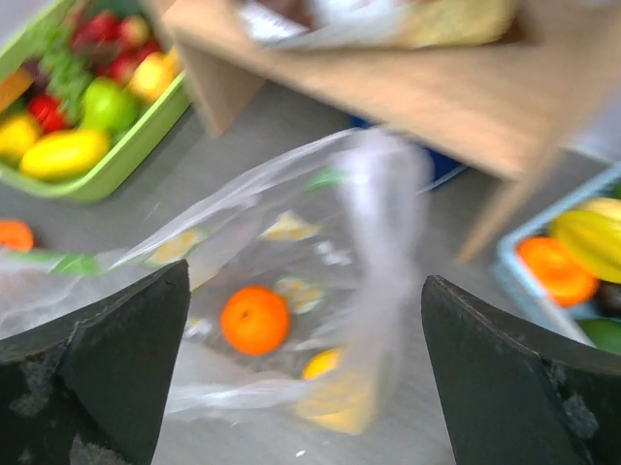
The depth of the point at (x=571, y=274) is 0.444 meters.
Seen from the camera, the point at (x=549, y=393) lies at a depth of 0.070 meters.
Along the camera's viewing axis, the point at (x=399, y=123) is 0.358 meters out.
From where the picture was taken, the point at (x=573, y=183) is about 0.551 meters away.
The estimated depth of the point at (x=550, y=339) from the camera is 0.087 meters.
In this image, the depth of the point at (x=165, y=192) is roughly 0.594 meters.
The point at (x=199, y=48) sits 0.490 meters from the camera.
The point at (x=571, y=274) and the point at (x=199, y=48) sit about 0.486 meters from each other.
